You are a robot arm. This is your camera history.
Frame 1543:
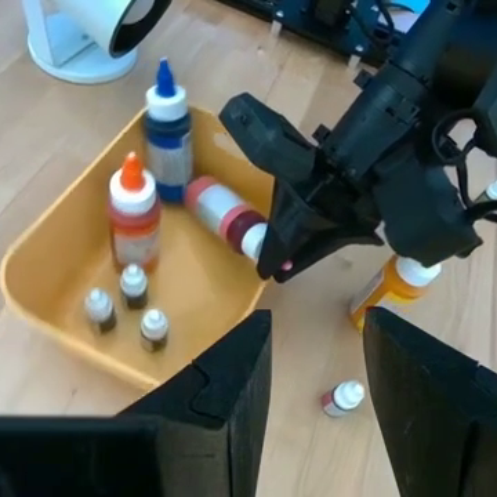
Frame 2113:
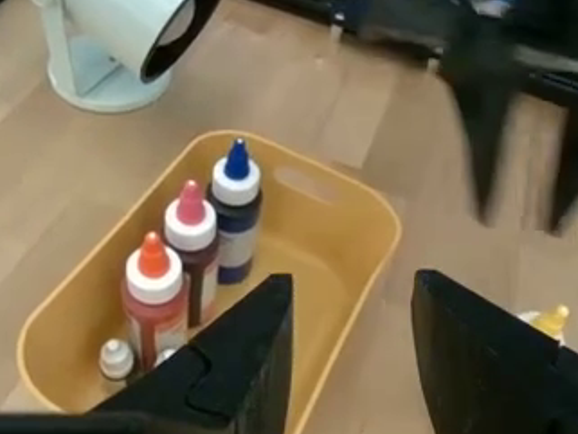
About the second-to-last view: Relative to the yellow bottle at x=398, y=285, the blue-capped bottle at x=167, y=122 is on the left in the image.
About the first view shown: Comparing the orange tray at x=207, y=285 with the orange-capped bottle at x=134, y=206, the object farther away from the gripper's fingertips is the orange tray.
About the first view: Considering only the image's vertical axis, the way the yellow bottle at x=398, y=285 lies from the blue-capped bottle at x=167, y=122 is down.
